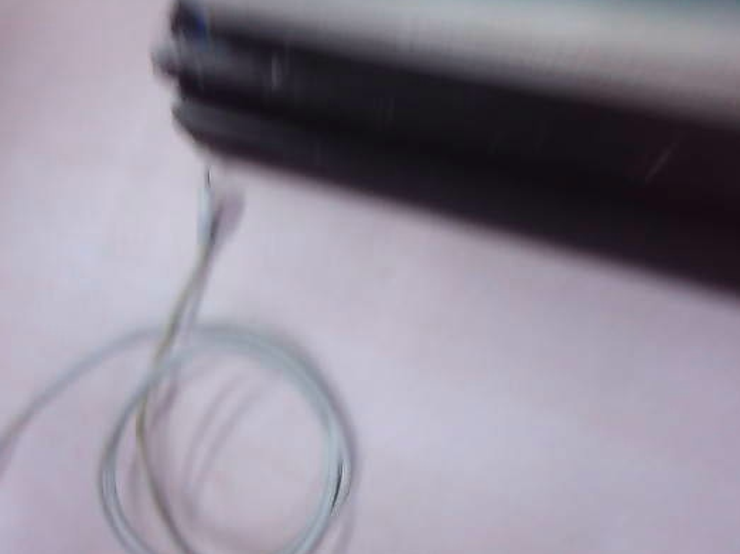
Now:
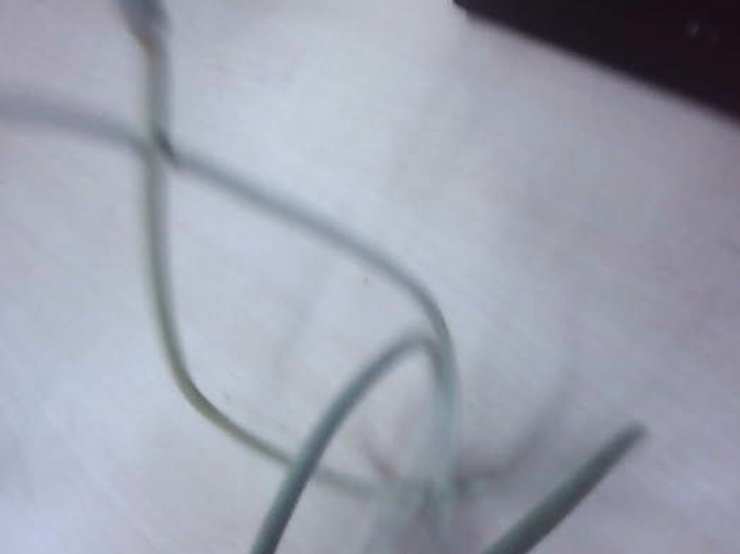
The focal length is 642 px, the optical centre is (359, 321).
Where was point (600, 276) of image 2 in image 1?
[315, 307]
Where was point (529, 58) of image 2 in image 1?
[254, 176]
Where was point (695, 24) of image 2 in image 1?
[323, 147]
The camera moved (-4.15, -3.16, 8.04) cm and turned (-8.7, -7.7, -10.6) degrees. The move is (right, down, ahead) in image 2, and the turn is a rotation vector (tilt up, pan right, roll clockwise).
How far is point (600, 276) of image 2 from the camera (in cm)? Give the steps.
Same point in image 1: (315, 307)
Lens distortion: small
Corrected for the turn = (315, 307) rotated by (8.7, 7.7, 10.6) degrees = (414, 209)
Parallax in x = 414 - 600 = -186 px
Pixels from centre = 414 - 359 = 55 px
Depth = (focal length * move right - pixels from centre * move ahead) / parallax = (642 * (-4.15) - 55 * 8.04) / (-186) = (-2664.3 - 442.2) / (-186) = -3106.5 / (-186) = 16.7 cm
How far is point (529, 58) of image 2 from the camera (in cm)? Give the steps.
Same point in image 1: (254, 176)
Lens distortion: small
Corrected for the turn = (254, 176) rotated by (8.7, 7.7, 10.6) degrees = (377, 62)
Parallax in x = 377 - 529 = -152 px
Pixels from centre = 377 - 359 = 18 px
Depth = (focal length * move right - pixels from centre * move ahead) / parallax = (642 * (-4.15) - 18 * 8.04) / (-152) = (-2664.3 - 144.72) / (-152) = -2809.02 / (-152) = 18.5 cm
